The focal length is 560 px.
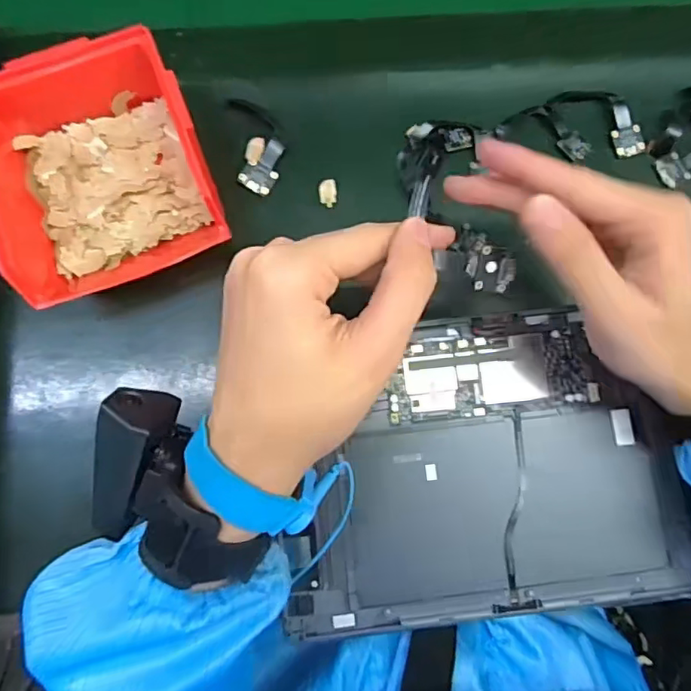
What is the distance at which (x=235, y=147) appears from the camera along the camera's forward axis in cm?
37.5

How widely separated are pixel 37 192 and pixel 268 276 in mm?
240

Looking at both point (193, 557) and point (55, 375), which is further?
point (55, 375)

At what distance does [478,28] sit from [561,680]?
482 millimetres

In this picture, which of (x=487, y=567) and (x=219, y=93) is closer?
(x=487, y=567)

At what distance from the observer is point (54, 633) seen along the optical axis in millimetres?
256

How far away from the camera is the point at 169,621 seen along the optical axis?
23.9 centimetres

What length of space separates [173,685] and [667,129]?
0.418 metres

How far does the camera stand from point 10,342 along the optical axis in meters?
0.372

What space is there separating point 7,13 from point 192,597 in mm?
461

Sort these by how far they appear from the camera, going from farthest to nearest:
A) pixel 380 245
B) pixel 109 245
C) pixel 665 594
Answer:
pixel 109 245 → pixel 665 594 → pixel 380 245

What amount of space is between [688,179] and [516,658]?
0.352m

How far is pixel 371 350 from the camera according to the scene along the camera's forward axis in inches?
8.99

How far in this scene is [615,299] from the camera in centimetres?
23.3

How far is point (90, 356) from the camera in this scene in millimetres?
371

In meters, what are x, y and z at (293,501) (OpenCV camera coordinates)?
(-0.021, 0.065, 0.246)

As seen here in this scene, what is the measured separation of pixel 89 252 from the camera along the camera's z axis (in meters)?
0.363

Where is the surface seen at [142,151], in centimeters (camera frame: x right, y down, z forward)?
(-13.4, -13.0, 37.3)

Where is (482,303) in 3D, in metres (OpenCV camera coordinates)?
(0.119, -0.037, 0.474)

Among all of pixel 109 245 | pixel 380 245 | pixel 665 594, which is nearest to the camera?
pixel 380 245

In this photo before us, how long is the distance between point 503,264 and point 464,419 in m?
0.110

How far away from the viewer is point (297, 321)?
0.709ft
